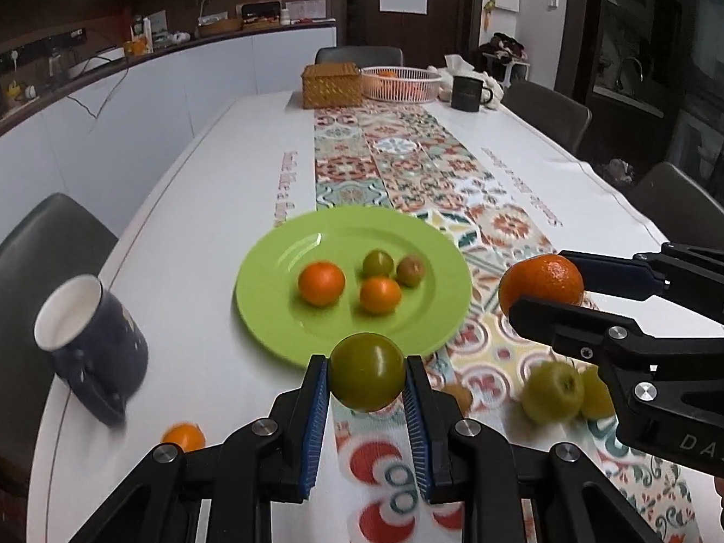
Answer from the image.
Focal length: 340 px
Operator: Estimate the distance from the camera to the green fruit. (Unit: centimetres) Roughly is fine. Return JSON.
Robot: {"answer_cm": 11}
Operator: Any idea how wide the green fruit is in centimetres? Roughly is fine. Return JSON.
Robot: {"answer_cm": 3}
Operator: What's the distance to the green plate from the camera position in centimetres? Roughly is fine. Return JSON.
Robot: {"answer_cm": 29}
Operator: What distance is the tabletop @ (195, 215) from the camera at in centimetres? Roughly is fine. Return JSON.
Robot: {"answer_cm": 42}
